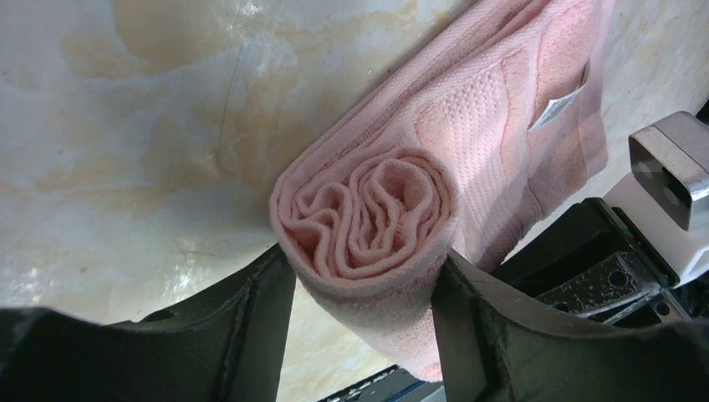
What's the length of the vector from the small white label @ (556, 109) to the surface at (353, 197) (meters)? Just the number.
0.148
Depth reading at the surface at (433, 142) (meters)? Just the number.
0.157
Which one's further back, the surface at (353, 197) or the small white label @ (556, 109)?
small white label @ (556, 109)
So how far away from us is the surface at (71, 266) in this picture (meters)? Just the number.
0.107
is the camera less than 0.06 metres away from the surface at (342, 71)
No
